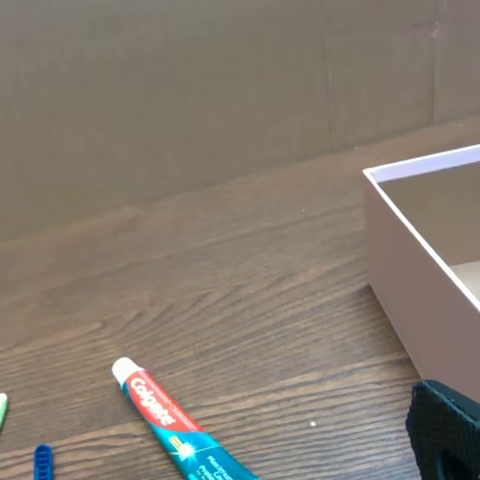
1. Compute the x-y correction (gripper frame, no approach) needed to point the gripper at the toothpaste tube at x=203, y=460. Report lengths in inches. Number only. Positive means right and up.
[0.1, -5.9]
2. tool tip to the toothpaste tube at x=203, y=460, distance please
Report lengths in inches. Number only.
7.0
